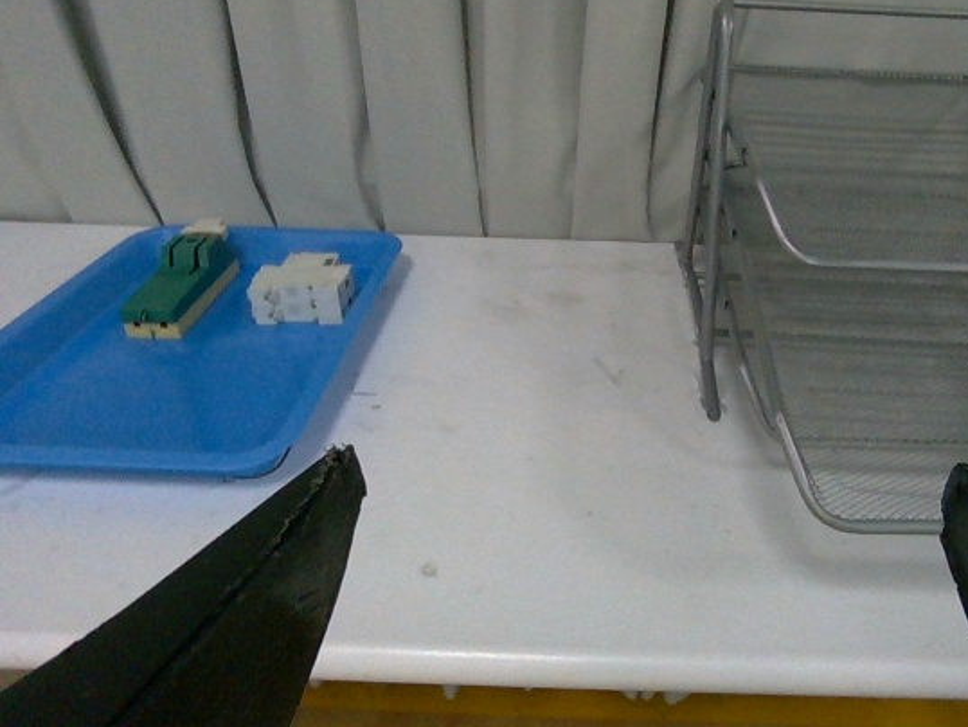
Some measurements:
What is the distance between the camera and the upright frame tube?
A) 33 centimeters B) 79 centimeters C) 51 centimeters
C
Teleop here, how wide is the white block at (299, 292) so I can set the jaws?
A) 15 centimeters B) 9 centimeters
B
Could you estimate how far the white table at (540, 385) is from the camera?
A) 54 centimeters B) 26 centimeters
A
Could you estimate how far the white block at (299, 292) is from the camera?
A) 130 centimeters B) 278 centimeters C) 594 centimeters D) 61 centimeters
D
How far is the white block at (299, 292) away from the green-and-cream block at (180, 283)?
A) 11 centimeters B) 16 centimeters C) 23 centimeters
A
